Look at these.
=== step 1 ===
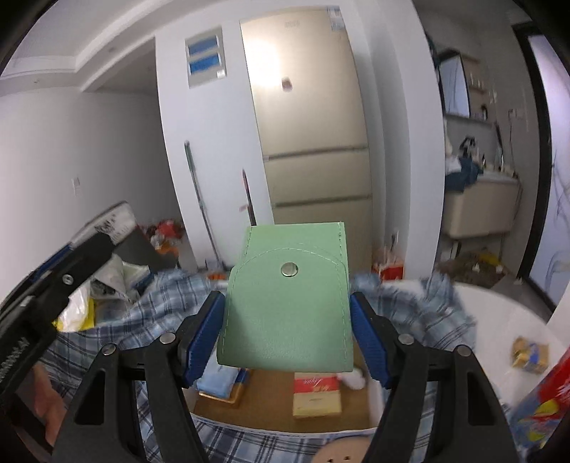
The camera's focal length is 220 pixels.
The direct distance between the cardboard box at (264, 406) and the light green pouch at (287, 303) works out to 211 mm.
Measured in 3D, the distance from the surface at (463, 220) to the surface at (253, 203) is 1509 mm.
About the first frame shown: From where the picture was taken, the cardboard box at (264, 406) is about 219 mm away.
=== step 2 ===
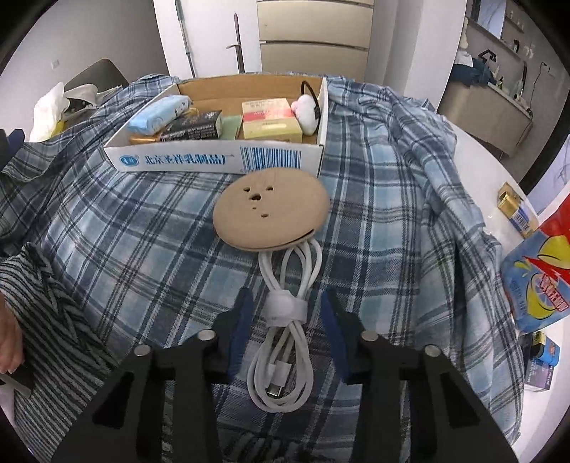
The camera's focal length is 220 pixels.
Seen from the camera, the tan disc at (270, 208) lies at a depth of 140 mm.
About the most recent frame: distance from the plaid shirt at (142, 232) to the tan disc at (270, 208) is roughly 118 mm
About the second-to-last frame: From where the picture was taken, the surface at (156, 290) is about 426 mm away.
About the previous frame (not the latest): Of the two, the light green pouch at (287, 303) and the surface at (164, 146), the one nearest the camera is the light green pouch at (287, 303).
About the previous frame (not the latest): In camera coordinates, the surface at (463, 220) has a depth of 1043 mm.
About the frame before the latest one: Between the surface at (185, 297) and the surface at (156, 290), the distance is 73 mm.
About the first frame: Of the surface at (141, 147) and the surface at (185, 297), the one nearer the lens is the surface at (185, 297).
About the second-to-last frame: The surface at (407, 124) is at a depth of 921 mm.
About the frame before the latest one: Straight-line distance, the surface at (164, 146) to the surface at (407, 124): 3485 mm.
